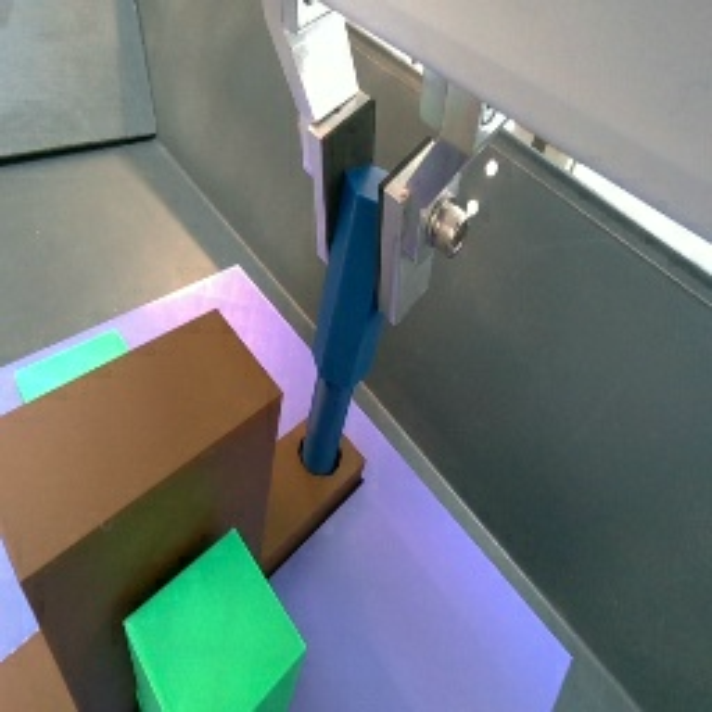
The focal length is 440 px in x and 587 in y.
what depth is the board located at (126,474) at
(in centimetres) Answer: 9.0 centimetres.
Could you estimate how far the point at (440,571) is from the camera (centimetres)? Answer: 18.4 centimetres.
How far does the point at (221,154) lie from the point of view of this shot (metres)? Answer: 0.382 metres.
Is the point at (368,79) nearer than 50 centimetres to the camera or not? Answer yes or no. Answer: Yes.
